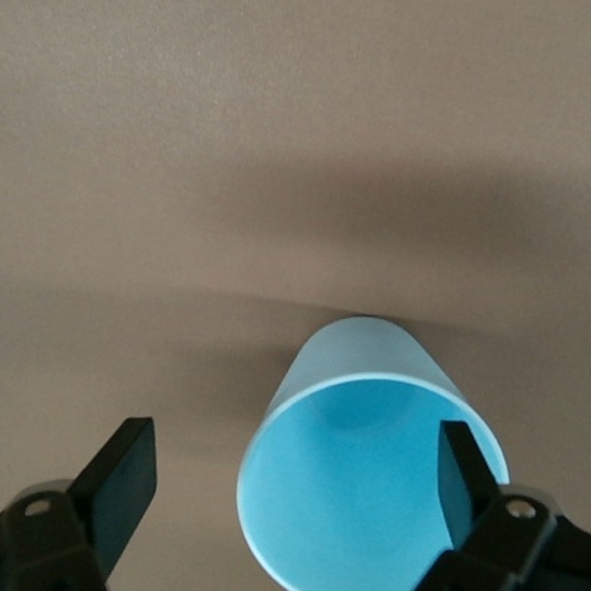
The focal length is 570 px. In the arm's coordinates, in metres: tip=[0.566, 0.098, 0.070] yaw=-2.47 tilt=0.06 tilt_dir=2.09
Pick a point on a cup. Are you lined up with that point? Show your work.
Cup: at (341, 513)
Going straight down, the gripper lands at: (307, 367)
Error right in the image ≈ 0.013 m
Error up in the image ≈ -0.030 m
Image right, in the arm's axes = (cos(yaw), sin(yaw)) = (cos(-2.47), sin(-2.47)) = (-0.783, -0.622)
Image up, in the arm's axes = (-sin(yaw), cos(yaw)) = (0.622, -0.783)
Move = error right · image right + error up · image up = 0.013 · (-0.783, -0.622) + (-0.030) · (0.622, -0.783) = (-0.029, 0.015) m
Target = tip + move = (0.566, 0.098) + (-0.029, 0.015) = (0.537, 0.113) m
Distance to move = √((-0.029)² + 0.015²) = 0.033 m
Lined up (within 0.02 m)? 0.033 ≥ 0.02, so no
